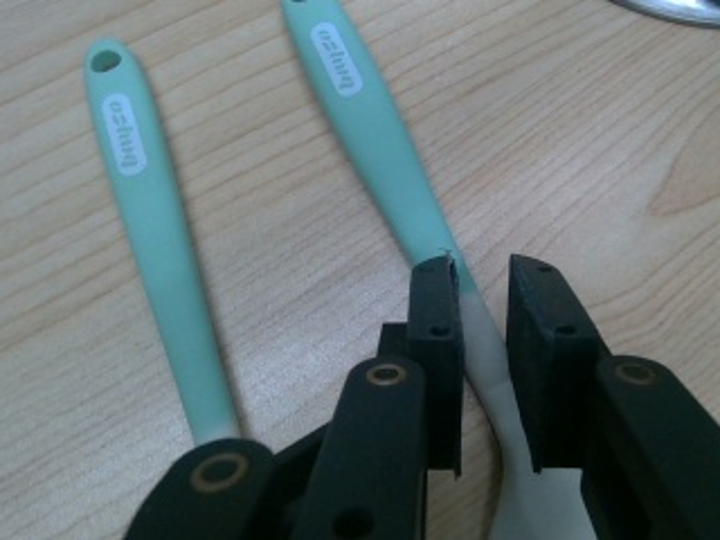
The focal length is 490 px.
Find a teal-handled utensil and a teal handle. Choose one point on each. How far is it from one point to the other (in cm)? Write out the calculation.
Teal-handled utensil: pixel (541, 511), depth ≈ 9.0 cm
Teal handle: pixel (129, 136), depth ≈ 12.0 cm
Gap across the image ≈ 12.3 cm
Depth gap = 12.0 - 9.0 = 3.0 cm
Total distance = √(gap across the image² + depth gap²) = √(12.3² + 3.0²) = 12.7 cm
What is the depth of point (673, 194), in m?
0.128
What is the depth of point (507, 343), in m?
0.096
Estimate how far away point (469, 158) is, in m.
0.130
